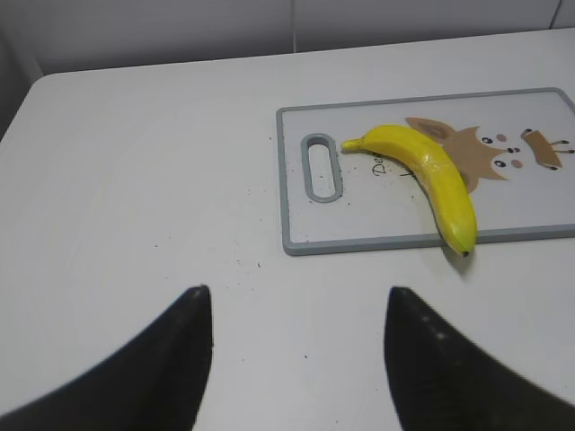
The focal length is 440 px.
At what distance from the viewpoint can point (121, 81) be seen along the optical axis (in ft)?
2.138

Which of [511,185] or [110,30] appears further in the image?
[110,30]

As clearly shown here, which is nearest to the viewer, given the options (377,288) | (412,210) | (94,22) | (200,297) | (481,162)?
(200,297)

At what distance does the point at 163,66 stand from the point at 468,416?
0.684 m

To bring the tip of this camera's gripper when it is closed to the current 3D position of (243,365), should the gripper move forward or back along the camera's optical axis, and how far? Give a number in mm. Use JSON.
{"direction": "forward", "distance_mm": 237}

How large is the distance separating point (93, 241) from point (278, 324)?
0.214m

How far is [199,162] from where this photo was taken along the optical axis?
52.4 cm

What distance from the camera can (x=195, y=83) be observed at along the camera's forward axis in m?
0.638

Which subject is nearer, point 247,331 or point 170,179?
point 247,331

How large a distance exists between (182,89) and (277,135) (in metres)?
0.176

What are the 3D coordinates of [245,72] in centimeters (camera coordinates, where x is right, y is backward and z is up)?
(-6.6, -64.8, 19.1)

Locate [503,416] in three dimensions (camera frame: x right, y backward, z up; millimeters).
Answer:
(31, -65, -31)

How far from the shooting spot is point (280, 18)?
668mm

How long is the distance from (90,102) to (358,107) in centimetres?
37.1

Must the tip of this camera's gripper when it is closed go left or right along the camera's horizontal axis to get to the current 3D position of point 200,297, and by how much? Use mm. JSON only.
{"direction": "left", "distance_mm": 24}

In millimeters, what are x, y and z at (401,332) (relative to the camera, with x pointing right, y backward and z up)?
(26, -105, -31)

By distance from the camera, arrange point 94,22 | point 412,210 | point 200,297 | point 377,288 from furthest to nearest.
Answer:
point 94,22, point 412,210, point 377,288, point 200,297

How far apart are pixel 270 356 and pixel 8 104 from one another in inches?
23.09

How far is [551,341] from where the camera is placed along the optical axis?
1.168 ft

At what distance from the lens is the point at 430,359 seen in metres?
0.088

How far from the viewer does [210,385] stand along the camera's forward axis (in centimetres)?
34.8

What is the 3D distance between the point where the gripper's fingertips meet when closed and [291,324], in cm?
26.7

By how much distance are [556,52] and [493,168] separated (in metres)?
0.281

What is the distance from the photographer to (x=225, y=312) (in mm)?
389

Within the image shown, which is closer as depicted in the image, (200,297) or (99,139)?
(200,297)

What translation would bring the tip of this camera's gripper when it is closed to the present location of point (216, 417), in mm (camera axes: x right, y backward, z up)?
(-58, -212, -128)

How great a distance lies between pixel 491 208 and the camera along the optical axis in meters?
0.444
